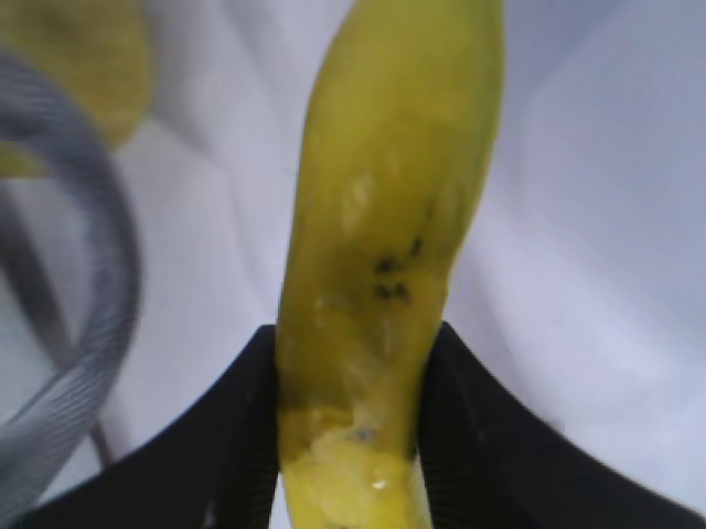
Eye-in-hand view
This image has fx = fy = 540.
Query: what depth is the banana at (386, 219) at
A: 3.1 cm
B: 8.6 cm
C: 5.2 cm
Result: B
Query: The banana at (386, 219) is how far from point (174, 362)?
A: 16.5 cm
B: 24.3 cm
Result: A
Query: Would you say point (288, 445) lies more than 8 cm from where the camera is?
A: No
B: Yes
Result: B
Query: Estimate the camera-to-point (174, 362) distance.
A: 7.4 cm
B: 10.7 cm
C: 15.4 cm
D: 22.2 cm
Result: D
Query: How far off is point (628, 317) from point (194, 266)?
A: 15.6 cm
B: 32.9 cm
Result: A
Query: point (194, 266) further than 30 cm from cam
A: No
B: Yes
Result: A
